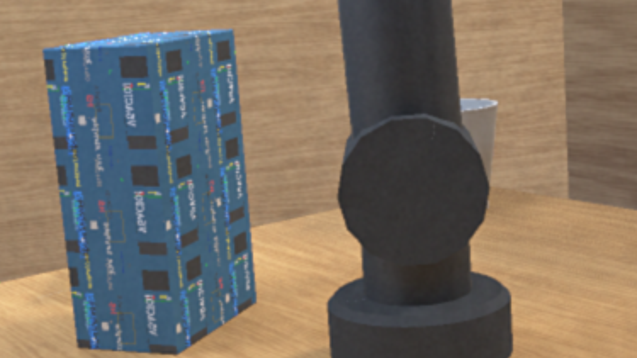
Say which is nearer to the lens: the spot at pixel (189, 67) or the spot at pixel (347, 207).
Answer: The spot at pixel (347, 207).
How far from the camera would you say the box seen at (152, 187) is? Roughly is fine.
Answer: 24 inches or so.
What distance separates the spot at pixel (199, 336) from the camera? Roughly is fine.
Answer: About 25 inches.
How far into the scene is the spot at pixel (111, 51), counting from the camera? Roughly is fine.
Answer: 23 inches from the camera.
What distance is the spot at pixel (177, 255) from the camera at? Roughly is fine.
Answer: Roughly 24 inches from the viewpoint.
